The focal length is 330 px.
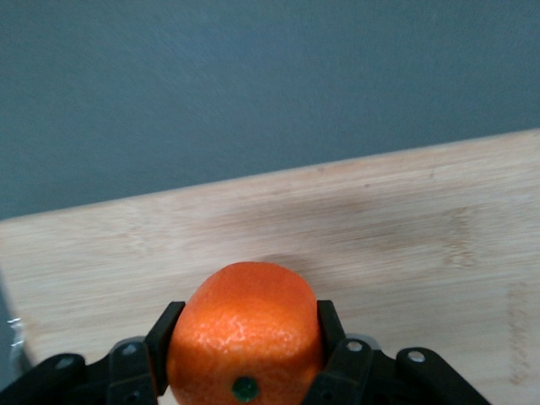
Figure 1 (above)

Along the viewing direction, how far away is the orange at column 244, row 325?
11.4 cm or so.

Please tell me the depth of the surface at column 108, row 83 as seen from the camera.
The surface at column 108, row 83 sits about 18.7 cm away.

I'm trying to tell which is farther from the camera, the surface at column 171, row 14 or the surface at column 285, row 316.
It would be the surface at column 171, row 14.

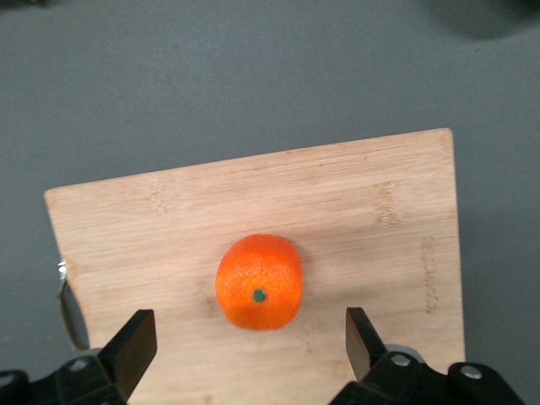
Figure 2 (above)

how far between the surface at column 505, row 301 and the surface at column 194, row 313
Just about 27.5 cm.

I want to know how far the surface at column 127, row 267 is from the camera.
Depth: 27.4 cm.

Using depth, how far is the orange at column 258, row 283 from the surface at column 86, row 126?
I'd say 19.3 cm.

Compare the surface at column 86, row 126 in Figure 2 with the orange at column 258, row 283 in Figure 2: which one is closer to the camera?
The orange at column 258, row 283 in Figure 2 is closer.

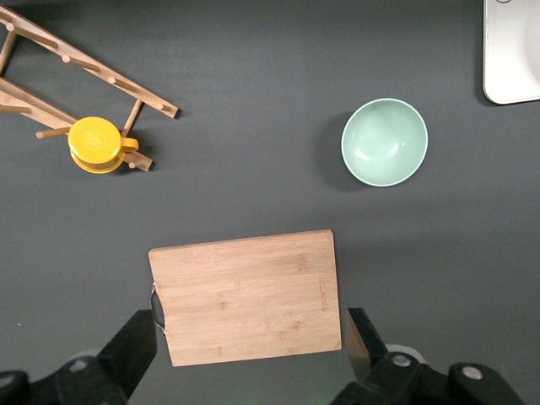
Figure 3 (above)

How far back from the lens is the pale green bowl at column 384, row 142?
54.6 cm.

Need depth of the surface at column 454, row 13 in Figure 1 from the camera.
Close to 17.5 cm.

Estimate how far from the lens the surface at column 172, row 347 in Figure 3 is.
Somewhere near 62.2 cm.

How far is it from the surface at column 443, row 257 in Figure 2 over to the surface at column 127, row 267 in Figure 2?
Close to 26.4 cm.

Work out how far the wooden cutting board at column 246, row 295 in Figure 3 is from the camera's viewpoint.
Somewhere near 59.9 cm.

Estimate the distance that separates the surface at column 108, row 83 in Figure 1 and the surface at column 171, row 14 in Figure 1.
Roughly 5.3 cm.

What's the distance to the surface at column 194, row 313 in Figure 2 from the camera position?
Approximately 28.0 cm.

